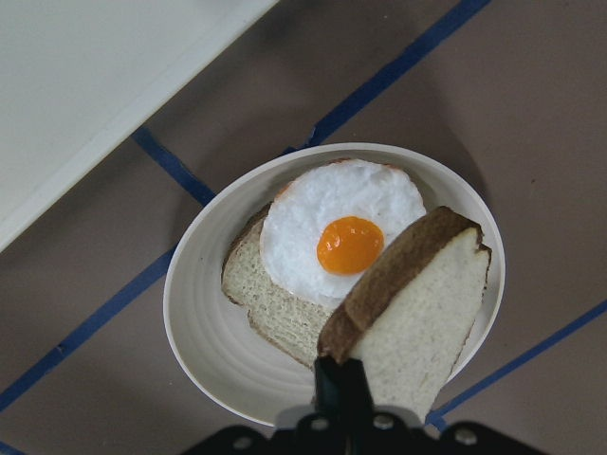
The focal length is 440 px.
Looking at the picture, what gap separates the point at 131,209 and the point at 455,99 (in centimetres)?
18.5

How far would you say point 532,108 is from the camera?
0.24m

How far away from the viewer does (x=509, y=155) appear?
10.00 inches

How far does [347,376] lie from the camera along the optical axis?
0.14m

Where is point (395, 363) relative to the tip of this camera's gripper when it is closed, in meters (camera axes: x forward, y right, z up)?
(0.003, 0.021, 0.007)

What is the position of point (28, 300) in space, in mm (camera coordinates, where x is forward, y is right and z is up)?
(259, -163, -43)

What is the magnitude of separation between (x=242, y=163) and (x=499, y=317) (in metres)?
0.21

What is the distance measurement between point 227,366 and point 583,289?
0.25m

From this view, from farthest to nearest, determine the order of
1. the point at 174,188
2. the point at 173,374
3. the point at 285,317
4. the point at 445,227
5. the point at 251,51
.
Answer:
the point at 173,374 → the point at 285,317 → the point at 174,188 → the point at 251,51 → the point at 445,227

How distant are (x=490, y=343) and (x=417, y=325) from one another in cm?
18.4

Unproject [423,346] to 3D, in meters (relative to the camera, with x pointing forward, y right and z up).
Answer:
(0.170, 0.046, -0.046)

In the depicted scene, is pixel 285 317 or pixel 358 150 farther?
pixel 285 317

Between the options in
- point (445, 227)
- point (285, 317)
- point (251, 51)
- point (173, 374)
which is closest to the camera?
point (445, 227)

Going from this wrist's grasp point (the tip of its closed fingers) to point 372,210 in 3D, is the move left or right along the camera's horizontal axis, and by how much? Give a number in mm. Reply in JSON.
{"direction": "right", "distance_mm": 23}

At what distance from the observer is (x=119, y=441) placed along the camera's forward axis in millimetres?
318

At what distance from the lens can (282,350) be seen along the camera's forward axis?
0.27 m

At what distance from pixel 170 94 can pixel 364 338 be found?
14.6cm

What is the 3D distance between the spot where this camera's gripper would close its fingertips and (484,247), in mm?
82

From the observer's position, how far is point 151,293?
267mm

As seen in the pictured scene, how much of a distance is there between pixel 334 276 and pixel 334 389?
111 millimetres

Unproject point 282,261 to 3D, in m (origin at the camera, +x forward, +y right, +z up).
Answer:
(0.239, -0.013, -0.018)

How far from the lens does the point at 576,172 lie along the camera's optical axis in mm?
264

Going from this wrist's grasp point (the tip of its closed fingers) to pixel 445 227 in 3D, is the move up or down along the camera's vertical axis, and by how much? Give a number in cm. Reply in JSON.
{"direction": "up", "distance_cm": 5.8}

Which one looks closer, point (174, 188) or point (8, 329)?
point (174, 188)

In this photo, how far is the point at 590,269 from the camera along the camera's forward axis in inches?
11.78

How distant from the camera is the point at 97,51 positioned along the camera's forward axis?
0.20 m
